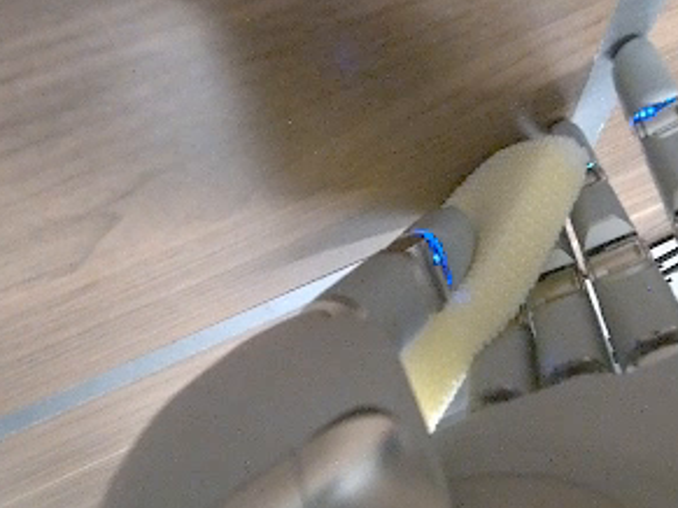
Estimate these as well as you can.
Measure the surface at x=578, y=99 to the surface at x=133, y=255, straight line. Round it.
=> 14 centimeters
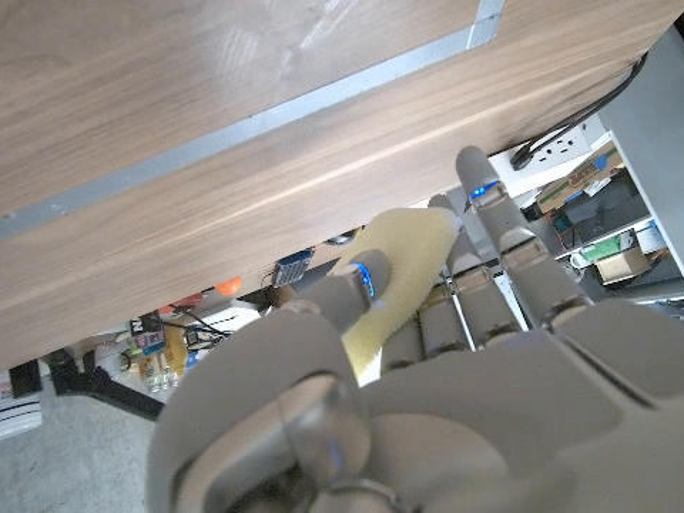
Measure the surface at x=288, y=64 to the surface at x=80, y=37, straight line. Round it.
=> 9 centimeters
